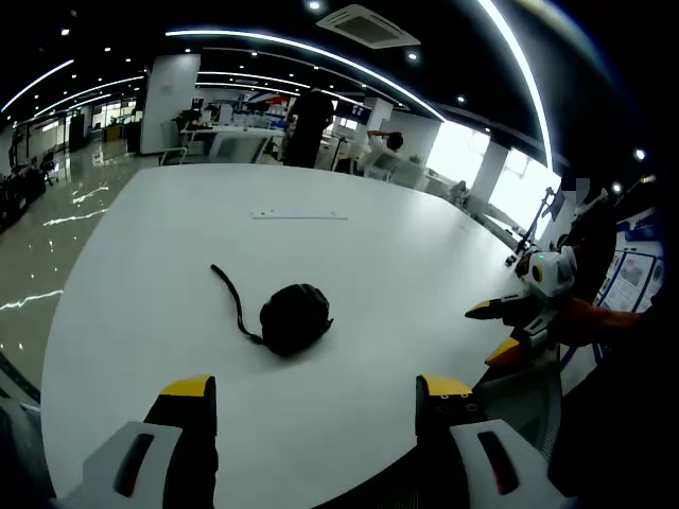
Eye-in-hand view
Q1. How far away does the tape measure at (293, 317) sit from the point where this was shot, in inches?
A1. 10.1 in, roughly.

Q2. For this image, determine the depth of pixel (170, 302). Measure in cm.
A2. About 27.8 cm from the camera.

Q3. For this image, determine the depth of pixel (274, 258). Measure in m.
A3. I'd estimate 0.421 m.

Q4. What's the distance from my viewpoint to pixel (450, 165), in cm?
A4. 447.9 cm or so.

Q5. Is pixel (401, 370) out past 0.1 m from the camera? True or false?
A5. true

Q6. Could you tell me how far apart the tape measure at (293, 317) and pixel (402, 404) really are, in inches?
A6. roughly 7.4 in

